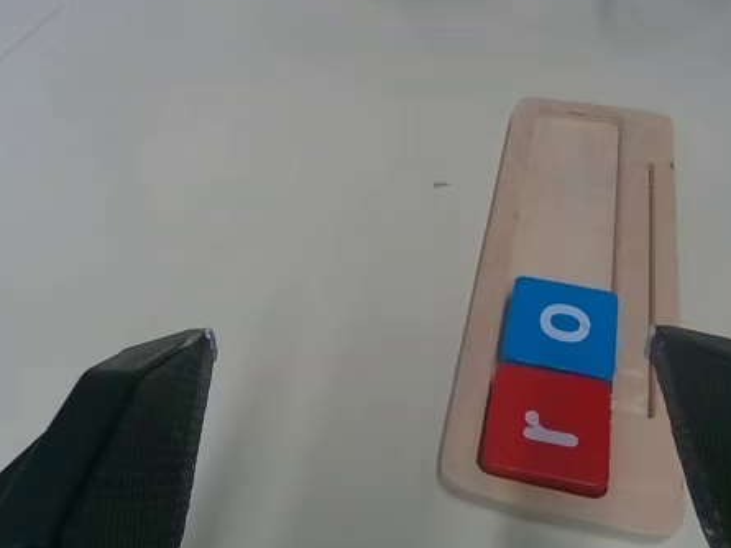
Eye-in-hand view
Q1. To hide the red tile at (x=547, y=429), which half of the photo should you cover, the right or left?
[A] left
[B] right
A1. B

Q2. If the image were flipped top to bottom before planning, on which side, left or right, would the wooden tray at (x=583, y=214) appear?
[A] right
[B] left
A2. A

